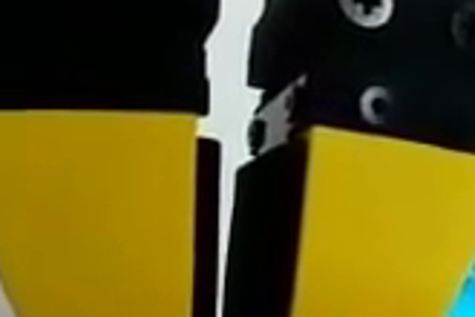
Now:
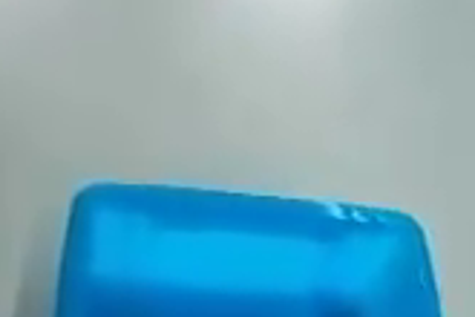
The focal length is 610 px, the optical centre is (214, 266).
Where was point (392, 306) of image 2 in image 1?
out of view
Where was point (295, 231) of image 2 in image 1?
out of view
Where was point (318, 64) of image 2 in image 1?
out of view
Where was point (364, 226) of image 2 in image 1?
out of view
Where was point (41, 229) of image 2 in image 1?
hidden
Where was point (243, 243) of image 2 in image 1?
out of view
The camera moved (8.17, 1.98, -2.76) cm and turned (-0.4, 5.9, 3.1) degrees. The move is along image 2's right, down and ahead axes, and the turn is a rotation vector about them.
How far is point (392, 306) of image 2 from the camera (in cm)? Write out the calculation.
Same point in image 1: out of view, so can't triangulate
Depth: about 21.4 cm
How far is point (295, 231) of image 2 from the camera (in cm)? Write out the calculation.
Same point in image 1: out of view, so can't triangulate
Depth: about 21.2 cm
